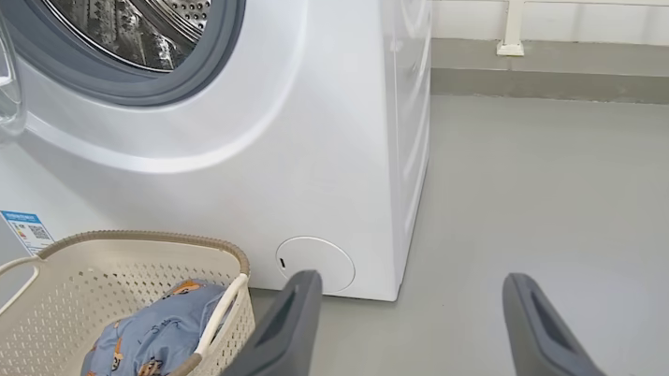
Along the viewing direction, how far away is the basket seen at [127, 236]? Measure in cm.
62.2cm or so.
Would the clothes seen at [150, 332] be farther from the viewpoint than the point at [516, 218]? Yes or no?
no
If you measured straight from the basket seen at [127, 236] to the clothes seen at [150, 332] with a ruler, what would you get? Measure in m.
0.168m or so.
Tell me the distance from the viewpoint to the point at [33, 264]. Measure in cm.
Close to 59.4cm.
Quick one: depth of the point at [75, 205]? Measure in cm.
Depth: 64.9cm.
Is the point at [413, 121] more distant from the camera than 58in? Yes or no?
no
